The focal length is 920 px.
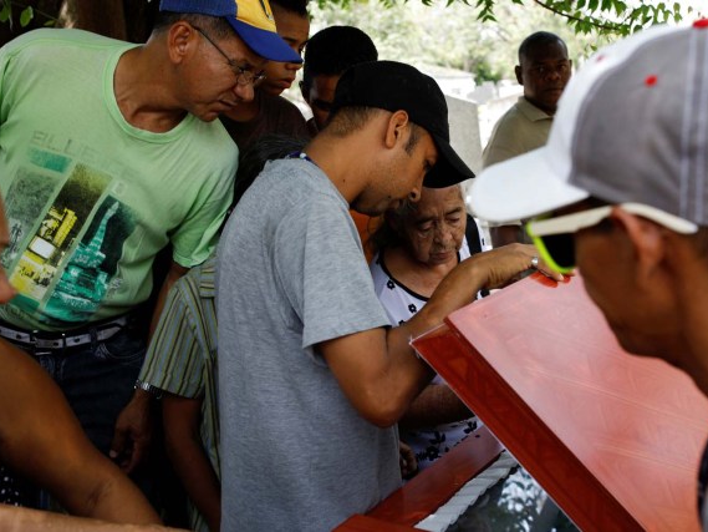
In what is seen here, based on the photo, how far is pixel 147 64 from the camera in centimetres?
262

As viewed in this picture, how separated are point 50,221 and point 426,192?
107cm

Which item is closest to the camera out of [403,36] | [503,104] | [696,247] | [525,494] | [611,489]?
[696,247]

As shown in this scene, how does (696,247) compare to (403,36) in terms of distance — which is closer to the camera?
(696,247)

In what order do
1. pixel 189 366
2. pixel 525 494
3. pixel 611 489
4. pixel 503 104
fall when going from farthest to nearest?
pixel 503 104, pixel 189 366, pixel 525 494, pixel 611 489

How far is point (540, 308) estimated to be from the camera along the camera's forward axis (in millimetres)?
1802

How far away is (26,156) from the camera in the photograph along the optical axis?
100 inches

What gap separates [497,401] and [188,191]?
138 centimetres

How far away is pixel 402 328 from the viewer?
5.86 feet

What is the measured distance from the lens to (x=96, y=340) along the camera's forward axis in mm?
2664

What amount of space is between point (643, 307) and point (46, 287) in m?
1.89

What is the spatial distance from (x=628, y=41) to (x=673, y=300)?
0.30 meters

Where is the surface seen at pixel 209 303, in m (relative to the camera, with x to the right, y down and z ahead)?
(-0.39, 0.10, 2.47)

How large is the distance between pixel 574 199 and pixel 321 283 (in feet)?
2.54

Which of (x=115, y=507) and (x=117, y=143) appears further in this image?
(x=117, y=143)

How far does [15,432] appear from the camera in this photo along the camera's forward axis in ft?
5.98

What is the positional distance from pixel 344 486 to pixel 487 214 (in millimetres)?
934

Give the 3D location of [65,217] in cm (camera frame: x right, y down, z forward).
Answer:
(-79, -13, 253)

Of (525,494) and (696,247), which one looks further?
(525,494)

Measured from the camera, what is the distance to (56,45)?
2645 mm

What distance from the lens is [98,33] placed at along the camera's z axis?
3524mm

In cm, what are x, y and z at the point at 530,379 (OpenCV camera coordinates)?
(30, 19, 155)

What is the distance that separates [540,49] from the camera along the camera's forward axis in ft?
17.9
